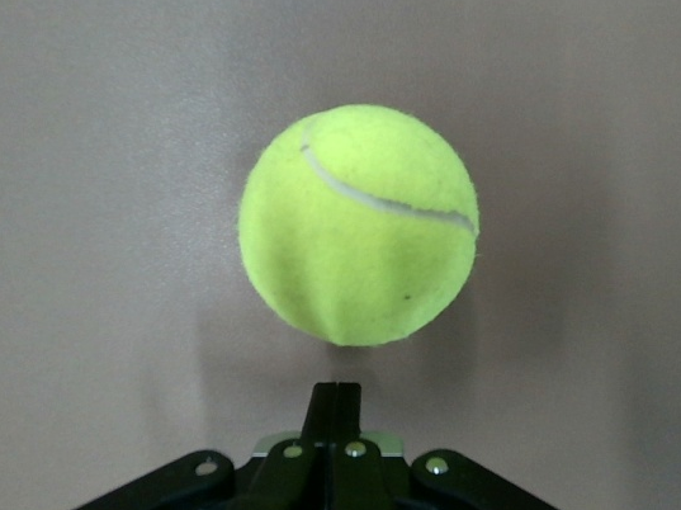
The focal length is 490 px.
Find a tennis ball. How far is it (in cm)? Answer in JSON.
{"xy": [358, 212], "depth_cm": 12.0}
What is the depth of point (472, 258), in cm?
13.5
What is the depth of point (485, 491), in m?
0.100
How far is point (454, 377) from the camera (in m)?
0.167
